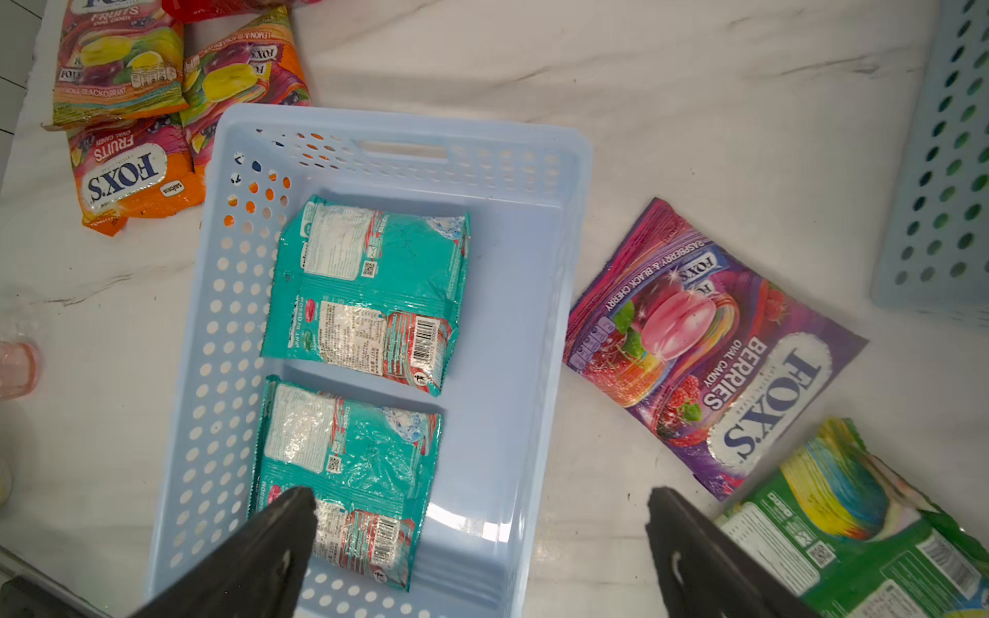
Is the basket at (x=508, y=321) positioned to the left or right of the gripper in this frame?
right
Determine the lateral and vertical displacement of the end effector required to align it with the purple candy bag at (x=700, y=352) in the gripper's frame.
right by 14.6 cm, then down by 4.0 cm
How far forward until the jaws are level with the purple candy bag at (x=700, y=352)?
13.4 cm
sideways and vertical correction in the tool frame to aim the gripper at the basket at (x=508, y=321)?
right by 2.1 cm, then down by 4.5 cm
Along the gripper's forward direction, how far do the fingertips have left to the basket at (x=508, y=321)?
18.4 cm
